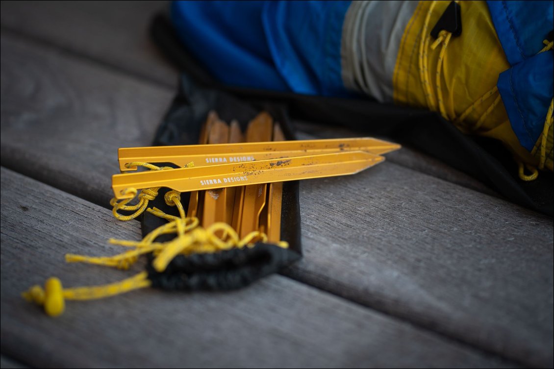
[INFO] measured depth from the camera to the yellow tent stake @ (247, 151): 43.4 cm.
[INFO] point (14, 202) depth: 42.0 cm.
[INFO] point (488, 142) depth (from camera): 46.8 cm.
